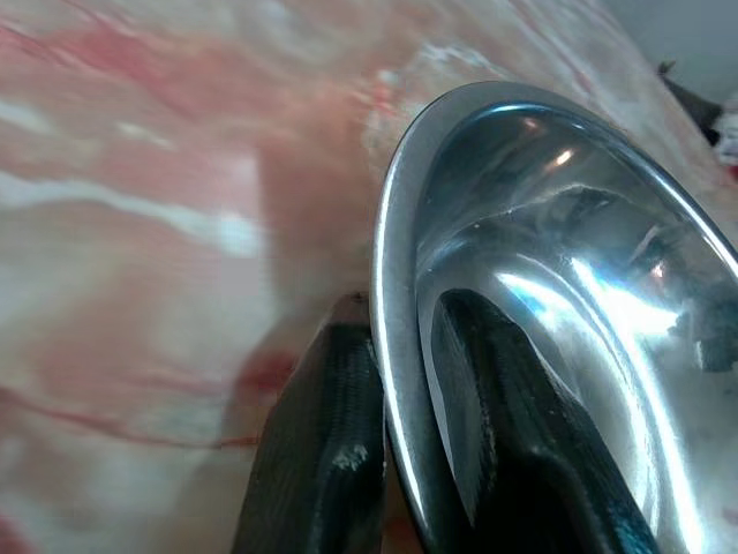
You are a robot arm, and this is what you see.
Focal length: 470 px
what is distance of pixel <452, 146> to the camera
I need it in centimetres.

11.4 centimetres

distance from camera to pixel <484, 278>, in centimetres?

15.8 centimetres

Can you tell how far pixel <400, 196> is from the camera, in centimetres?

8.9 centimetres

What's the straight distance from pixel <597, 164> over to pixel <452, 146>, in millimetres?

73 millimetres

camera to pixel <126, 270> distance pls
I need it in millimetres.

119 millimetres

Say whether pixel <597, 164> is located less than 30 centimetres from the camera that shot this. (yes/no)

Yes

